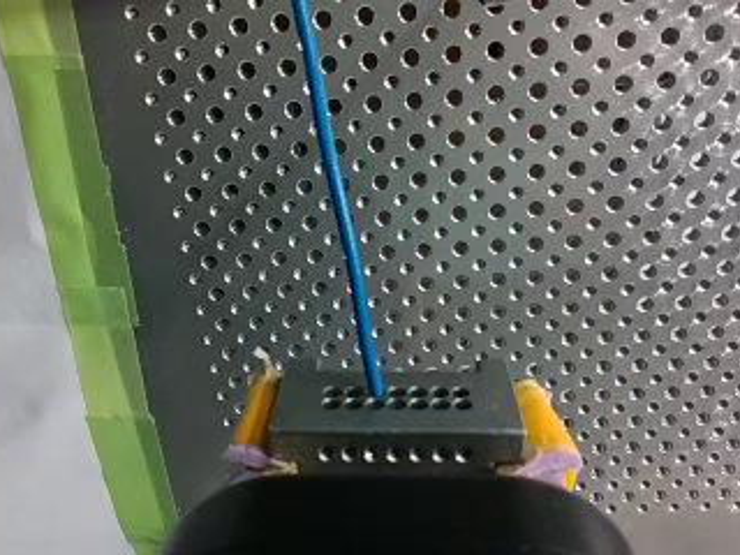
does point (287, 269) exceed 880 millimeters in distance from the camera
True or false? False
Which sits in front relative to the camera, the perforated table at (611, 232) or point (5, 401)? perforated table at (611, 232)
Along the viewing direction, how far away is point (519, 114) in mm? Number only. 347
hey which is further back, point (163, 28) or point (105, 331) point (105, 331)
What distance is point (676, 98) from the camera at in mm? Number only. 335
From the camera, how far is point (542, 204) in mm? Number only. 365
